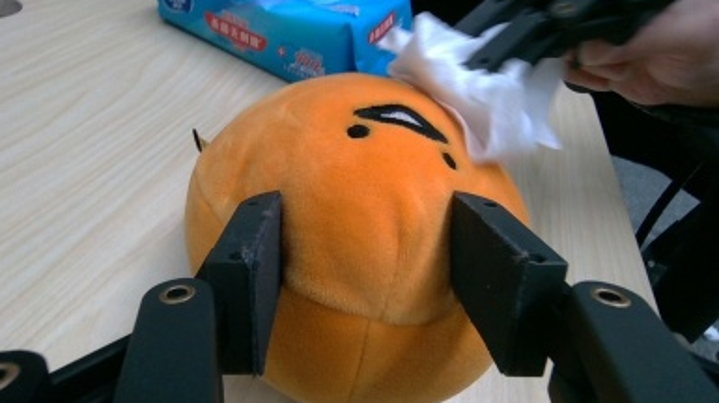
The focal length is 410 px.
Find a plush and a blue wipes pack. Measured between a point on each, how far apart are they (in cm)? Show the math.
Plush: pixel (348, 142), depth ≈ 10.2 cm
Blue wipes pack: pixel (301, 23), depth ≈ 28.5 cm
Gap across the image ≈ 11.1 cm
Depth gap = 28.5 − 10.2 = 18.3 cm
Distance = √(gap across the image² + depth gap²) = √(11.1² + 18.3²) = 21.4 cm
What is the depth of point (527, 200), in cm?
27.5
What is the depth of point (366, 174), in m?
0.097
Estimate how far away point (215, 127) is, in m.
0.267
